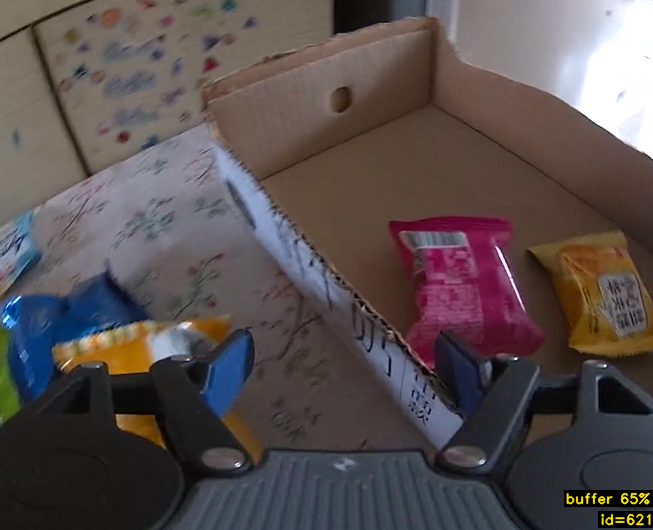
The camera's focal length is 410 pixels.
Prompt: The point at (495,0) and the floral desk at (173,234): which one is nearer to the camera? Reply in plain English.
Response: the floral desk at (173,234)

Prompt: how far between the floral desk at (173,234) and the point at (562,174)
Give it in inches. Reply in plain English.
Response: Somewhere around 10.9 in.

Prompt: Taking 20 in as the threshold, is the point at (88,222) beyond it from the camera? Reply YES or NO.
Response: NO.

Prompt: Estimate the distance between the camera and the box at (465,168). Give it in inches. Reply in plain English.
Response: Its depth is about 10.8 in.

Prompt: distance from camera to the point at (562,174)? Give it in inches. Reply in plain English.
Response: 10.0 in, roughly.

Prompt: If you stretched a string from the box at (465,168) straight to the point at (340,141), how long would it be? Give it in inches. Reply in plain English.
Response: approx 3.6 in

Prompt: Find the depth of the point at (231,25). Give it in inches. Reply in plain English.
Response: 12.0 in or so.

